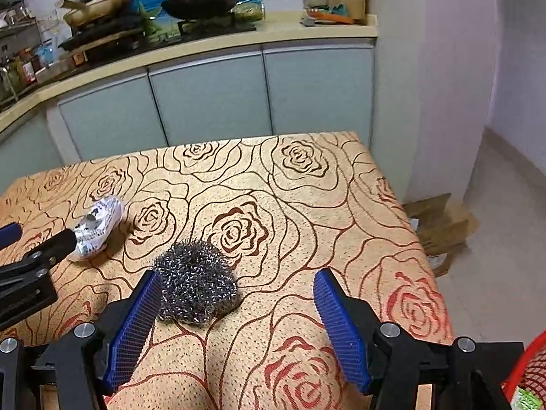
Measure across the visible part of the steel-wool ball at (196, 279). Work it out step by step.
Real size ~ 6.1 cm
Edges: (193, 240), (201, 326)
Apparent size = sqrt((201 - 193)**2 + (326 - 240)**2) = 86 px
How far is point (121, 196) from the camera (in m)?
0.338
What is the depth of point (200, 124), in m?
0.914
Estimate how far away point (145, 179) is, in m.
0.359
